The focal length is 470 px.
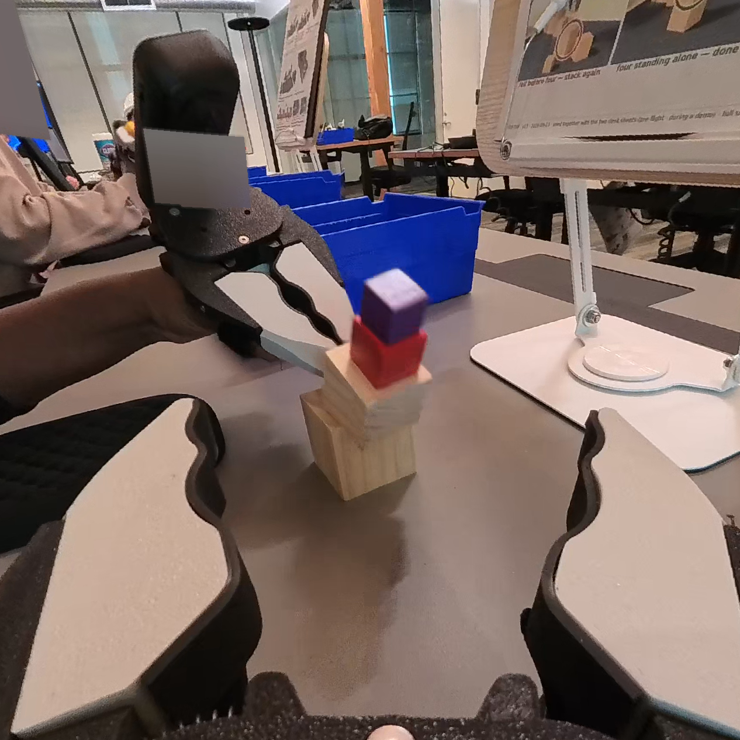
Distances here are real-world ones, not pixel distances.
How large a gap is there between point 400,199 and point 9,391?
0.521 m

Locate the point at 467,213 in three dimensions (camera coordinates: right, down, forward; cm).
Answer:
(11.2, -16.8, 55.0)

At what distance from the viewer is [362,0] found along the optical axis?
487.5 centimetres

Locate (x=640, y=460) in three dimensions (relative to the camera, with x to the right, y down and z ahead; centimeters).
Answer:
(5.7, 2.0, 9.5)

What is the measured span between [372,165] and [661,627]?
5368 mm

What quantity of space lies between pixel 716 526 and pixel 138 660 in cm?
9.4

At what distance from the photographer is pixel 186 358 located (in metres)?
0.506

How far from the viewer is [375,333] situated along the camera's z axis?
213 millimetres

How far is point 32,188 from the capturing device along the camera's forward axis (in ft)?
3.238

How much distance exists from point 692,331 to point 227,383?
0.434 m

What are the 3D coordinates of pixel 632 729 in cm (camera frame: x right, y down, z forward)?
(3.4, 4.7, 5.3)

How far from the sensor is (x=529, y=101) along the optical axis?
1.199 ft

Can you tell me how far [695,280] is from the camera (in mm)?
556

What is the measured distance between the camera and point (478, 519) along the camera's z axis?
244 millimetres

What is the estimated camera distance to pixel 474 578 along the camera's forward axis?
0.687 ft

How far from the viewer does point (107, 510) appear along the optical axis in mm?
85
